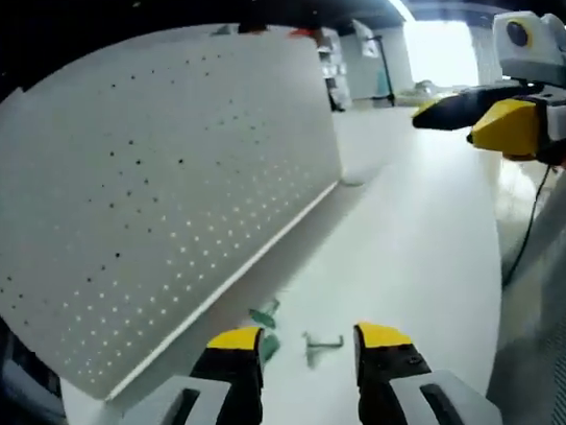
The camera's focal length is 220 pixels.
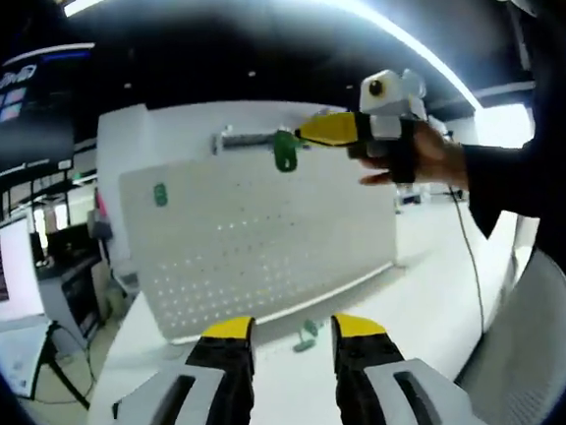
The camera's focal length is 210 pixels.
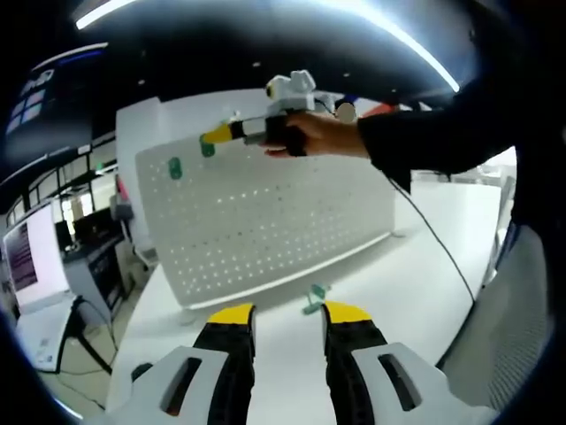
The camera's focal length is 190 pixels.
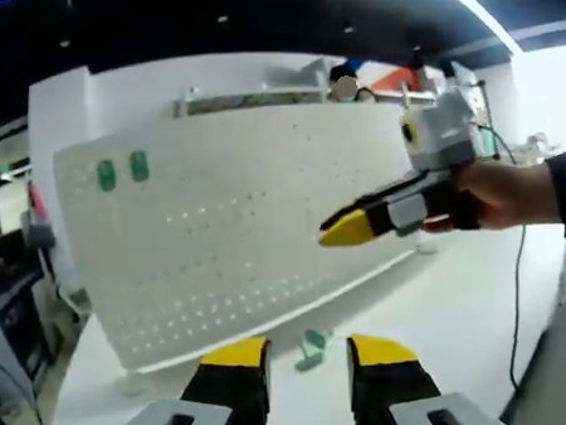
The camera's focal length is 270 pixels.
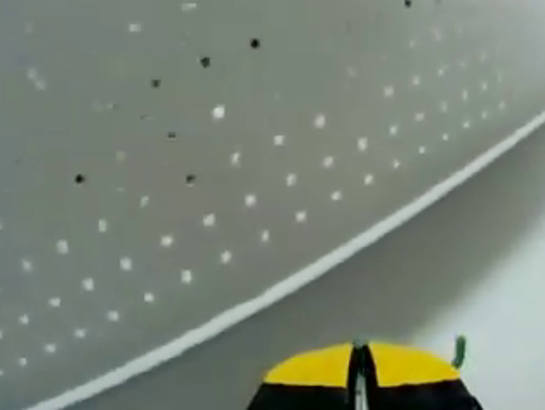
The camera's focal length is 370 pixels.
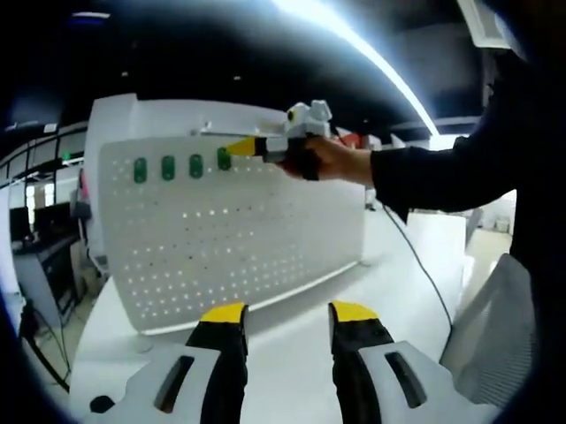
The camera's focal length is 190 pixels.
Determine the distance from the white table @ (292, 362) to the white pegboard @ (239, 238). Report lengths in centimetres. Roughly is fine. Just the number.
25

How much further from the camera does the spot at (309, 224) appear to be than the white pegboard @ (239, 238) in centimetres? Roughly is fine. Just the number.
11

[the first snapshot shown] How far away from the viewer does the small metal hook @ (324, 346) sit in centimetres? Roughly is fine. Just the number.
21

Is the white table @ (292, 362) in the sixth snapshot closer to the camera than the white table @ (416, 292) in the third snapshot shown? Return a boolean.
true

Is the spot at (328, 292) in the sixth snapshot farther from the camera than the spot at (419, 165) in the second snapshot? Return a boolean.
true

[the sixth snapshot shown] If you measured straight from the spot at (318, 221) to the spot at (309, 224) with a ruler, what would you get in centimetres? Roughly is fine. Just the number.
3

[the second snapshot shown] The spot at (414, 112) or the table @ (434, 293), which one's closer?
spot at (414, 112)

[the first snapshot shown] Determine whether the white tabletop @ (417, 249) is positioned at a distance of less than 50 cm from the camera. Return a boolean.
true

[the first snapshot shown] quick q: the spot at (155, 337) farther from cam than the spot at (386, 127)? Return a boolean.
false

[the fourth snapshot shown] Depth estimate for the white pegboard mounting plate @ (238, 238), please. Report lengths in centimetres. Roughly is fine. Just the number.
42

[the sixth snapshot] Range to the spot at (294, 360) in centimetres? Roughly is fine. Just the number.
24

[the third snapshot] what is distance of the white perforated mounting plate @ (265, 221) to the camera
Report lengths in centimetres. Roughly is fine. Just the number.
41

